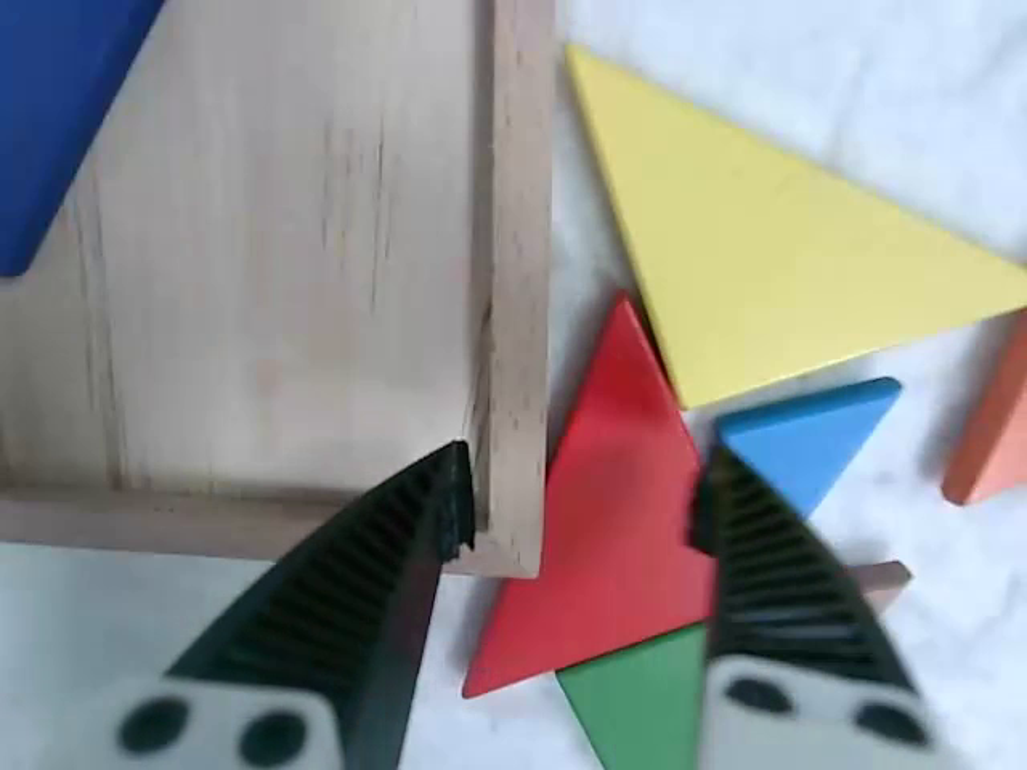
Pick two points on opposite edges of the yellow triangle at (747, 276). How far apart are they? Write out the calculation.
Physical span ≈ 4.7 cm
Opposite edges: (684, 404), (805, 161)
Apparent span = √((805 - 684)² + (404 - 161)²) = 271 px
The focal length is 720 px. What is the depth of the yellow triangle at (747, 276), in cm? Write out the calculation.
Depth = focal length × physical span / apparent span = 720 × 4.7 / 271 = 12.5 cm
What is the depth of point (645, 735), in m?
0.156
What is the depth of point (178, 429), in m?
0.152
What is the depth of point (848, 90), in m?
0.130
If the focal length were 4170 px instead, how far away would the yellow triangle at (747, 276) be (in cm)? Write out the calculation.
Depth = focal length × physical span / apparent span = 4170 × 4.7 / 271 = 72.3 cm
